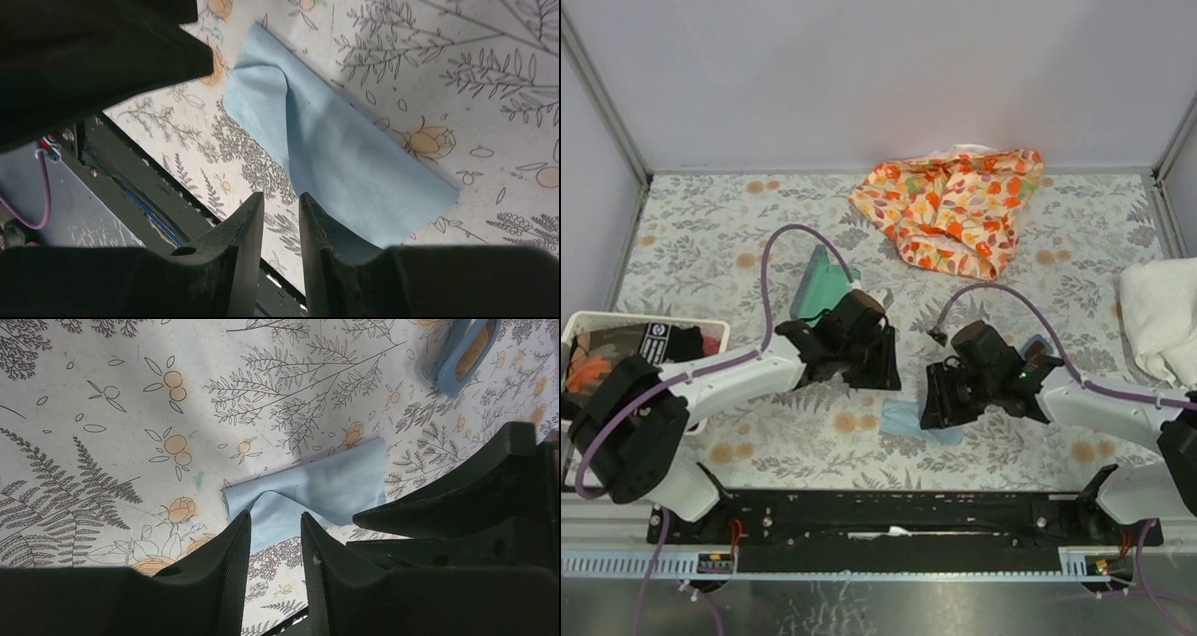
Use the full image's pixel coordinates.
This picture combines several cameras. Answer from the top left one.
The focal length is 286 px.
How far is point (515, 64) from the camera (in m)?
0.108
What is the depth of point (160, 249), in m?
0.314
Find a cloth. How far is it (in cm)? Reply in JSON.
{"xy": [342, 138], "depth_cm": 15.7}
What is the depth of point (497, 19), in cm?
10.7
